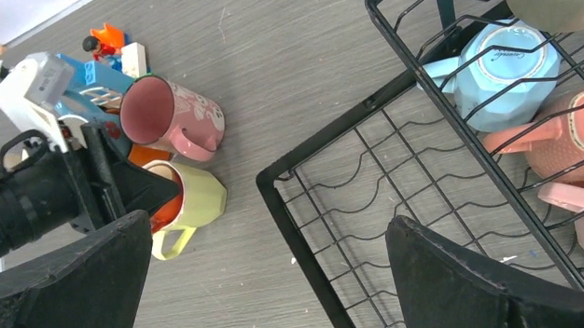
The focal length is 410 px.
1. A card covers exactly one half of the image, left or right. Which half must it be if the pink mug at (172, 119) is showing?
right
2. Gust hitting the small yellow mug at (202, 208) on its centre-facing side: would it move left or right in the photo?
left
